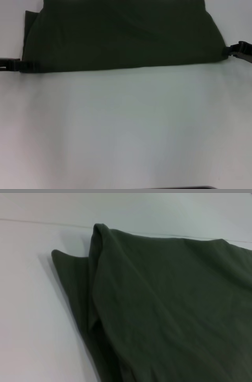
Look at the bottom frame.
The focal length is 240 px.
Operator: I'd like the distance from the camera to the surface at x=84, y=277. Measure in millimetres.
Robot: 293
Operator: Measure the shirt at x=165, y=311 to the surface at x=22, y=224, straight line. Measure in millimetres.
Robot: 221
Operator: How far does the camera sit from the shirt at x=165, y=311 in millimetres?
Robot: 304
